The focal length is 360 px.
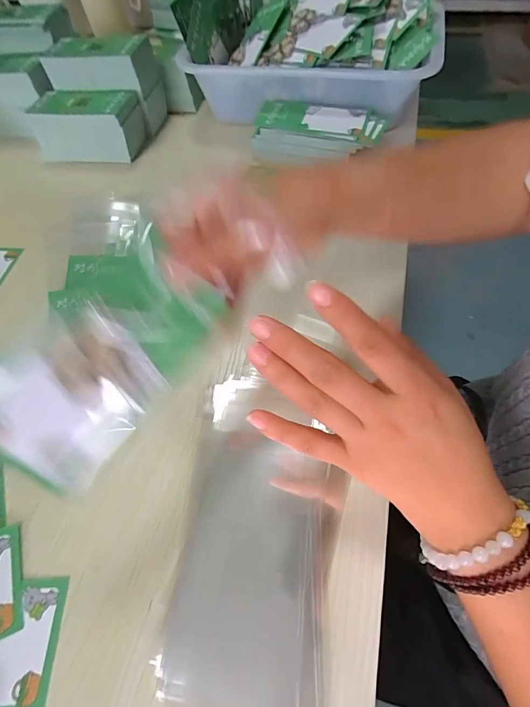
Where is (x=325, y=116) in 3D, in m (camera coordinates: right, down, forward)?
(0.074, -0.291, 0.441)

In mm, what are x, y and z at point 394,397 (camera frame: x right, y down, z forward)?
(66, 23, 184)

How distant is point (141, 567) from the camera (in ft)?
0.792

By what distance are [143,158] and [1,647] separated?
0.536 meters

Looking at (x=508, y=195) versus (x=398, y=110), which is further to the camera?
(x=398, y=110)

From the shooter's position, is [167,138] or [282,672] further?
[167,138]

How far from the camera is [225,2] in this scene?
19.78 inches

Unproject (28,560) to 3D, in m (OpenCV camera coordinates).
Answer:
(-0.159, 0.139, 0.241)

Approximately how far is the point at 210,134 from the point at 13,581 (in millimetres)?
533

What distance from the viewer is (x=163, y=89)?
20.49 inches

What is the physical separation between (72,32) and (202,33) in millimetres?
230

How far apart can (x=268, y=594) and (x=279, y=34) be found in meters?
0.605

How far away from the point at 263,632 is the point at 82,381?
0.631 ft

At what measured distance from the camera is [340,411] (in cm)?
19.0

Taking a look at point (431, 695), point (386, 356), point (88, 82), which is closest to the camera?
point (386, 356)

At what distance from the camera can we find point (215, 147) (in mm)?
477

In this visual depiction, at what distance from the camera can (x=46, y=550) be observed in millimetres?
244

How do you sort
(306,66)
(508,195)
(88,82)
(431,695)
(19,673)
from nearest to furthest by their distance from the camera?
1. (19,673)
2. (508,195)
3. (431,695)
4. (306,66)
5. (88,82)

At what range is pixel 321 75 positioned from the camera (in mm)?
418

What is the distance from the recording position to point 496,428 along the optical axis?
0.944 feet

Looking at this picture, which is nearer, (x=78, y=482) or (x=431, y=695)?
(x=78, y=482)

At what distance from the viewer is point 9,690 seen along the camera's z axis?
208mm

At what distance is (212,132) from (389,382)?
475mm
